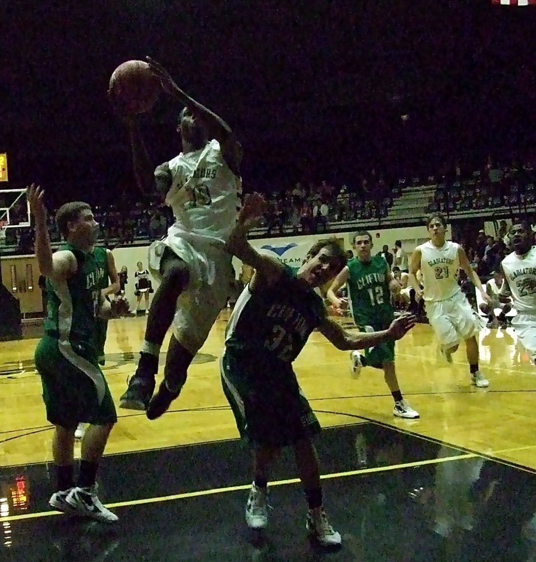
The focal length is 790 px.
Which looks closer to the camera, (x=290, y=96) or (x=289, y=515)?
(x=289, y=515)

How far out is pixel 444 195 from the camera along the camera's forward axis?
64.1 feet

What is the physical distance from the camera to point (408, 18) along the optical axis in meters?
14.7

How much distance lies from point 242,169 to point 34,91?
22.7 feet

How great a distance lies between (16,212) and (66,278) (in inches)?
618

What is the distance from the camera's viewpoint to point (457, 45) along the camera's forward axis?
677 inches

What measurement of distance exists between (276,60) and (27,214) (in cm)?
682

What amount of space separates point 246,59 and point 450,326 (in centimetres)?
985

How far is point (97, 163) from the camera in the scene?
2159 centimetres

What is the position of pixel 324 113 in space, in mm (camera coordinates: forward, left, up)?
(21483, -1539, 4534)

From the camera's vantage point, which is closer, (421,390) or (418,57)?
(421,390)

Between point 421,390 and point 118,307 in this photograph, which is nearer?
point 118,307

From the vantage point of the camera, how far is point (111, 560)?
3510 mm

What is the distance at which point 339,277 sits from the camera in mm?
6821

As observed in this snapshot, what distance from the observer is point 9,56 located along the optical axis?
13892 mm

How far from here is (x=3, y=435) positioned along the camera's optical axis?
6.26m

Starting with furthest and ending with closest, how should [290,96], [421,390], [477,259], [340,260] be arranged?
[290,96]
[477,259]
[421,390]
[340,260]

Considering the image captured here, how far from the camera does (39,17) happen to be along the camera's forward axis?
11.8 m

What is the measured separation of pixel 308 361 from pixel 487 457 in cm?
516

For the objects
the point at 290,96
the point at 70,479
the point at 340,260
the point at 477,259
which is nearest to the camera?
the point at 340,260

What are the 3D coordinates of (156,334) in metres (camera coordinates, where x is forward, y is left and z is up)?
(3.37, 0.48, -0.23)

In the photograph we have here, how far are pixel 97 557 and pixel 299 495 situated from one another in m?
1.27

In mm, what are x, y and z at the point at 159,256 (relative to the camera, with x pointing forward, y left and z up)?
(3444, 473, 106)
